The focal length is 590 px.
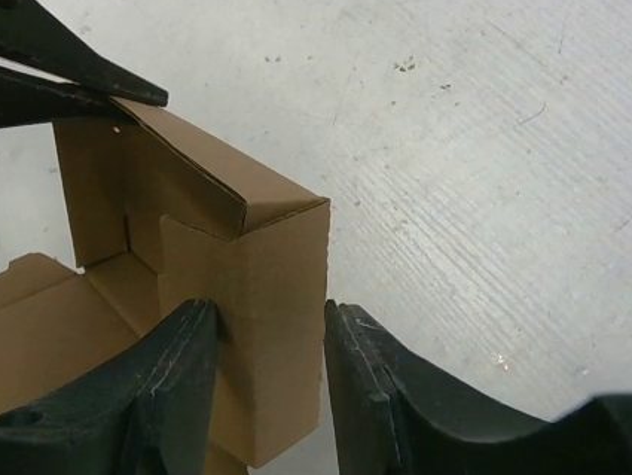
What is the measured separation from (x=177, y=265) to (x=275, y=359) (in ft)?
0.117

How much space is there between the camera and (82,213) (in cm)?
23.8

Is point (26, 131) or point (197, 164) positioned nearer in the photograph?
point (197, 164)

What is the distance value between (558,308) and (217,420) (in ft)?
0.585

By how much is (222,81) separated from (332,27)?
0.073 m

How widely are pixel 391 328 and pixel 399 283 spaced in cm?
2.2

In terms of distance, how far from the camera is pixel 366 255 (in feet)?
0.993

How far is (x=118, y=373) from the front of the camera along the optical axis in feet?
0.298

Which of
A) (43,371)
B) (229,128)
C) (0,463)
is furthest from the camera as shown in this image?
(229,128)

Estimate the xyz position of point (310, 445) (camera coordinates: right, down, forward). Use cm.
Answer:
(-0.3, 10.0, 28.4)

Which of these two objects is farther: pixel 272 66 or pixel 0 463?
pixel 272 66

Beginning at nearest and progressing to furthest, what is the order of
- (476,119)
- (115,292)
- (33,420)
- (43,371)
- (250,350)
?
(33,420), (250,350), (43,371), (115,292), (476,119)

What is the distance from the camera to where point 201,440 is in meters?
0.125

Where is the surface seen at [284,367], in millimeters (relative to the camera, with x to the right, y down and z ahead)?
(-8, 33, 152)

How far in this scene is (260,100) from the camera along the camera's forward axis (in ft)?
1.119

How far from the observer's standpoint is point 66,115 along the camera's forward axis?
6.55 inches

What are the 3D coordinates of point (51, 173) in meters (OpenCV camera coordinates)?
(-0.170, -0.041, 0.363)

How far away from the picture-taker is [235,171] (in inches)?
5.75

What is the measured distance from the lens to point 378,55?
33.2 centimetres

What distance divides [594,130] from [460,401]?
0.830 ft

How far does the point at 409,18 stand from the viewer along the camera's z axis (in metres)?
0.333

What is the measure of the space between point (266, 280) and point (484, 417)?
0.234 feet

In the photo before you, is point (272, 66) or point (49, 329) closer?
point (49, 329)
